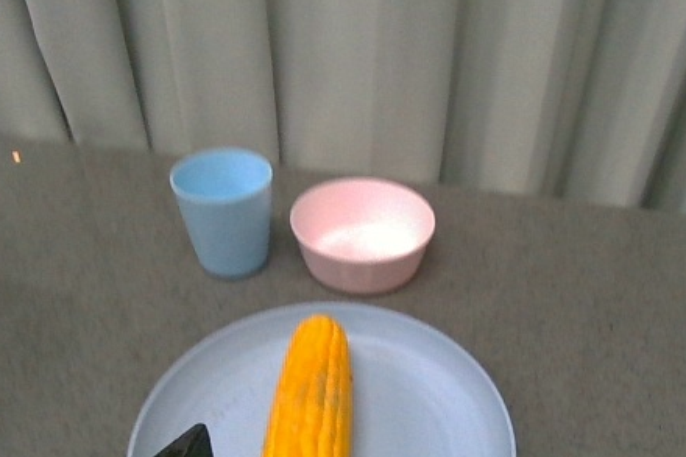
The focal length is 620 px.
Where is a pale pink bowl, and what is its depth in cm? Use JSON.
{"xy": [364, 231], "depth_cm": 56.2}
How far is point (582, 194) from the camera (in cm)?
67.6
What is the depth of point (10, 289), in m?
0.49
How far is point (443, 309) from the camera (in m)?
0.50
